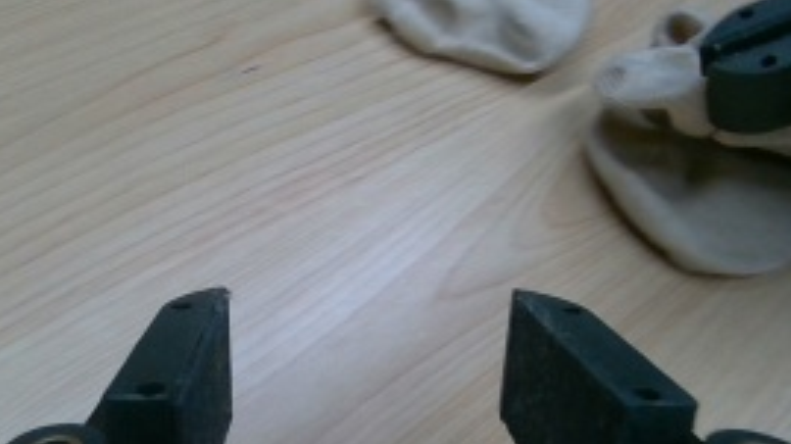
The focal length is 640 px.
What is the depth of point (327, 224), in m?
0.186
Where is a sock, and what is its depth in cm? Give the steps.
Pixel: (489, 7)
Edge pixels: (377, 11), (586, 11)
Span in the image = 586 - 377 = 209 px
Actual span: about 7.4 cm
Distance from the camera = focal length * actual span / span in the image = 640 * 7.4 / 209 = 22.7 cm
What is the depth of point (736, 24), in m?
0.158
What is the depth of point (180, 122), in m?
0.205
